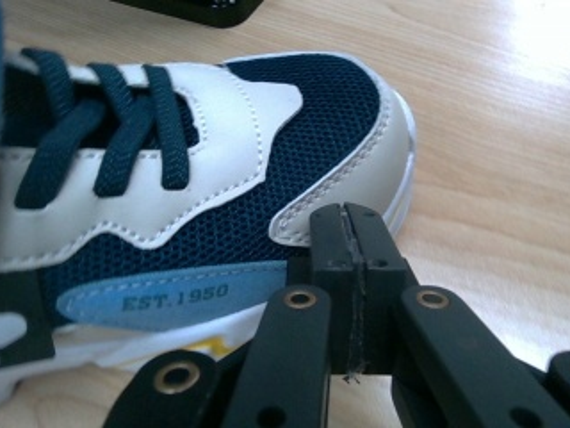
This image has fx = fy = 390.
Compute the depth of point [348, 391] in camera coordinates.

11.6cm.

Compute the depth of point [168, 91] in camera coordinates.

11.8cm.

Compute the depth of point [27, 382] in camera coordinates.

13.3cm.

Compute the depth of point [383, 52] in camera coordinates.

18.8cm.

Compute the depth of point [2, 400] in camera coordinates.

13.0cm.

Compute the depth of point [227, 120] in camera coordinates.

11.9cm.

